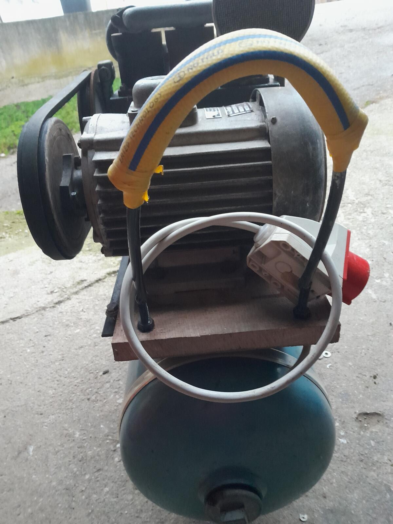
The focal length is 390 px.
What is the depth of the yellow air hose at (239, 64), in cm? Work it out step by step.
Endpoints: (108, 168), (367, 124)
Real size ≈ 22.4 cm
Apparent size = √((367 - 108)² + (168 - 124)²) = 263 px
Distance = focal length · real size / apparent size = 390 · 22.4 / 263 = 33.2 cm
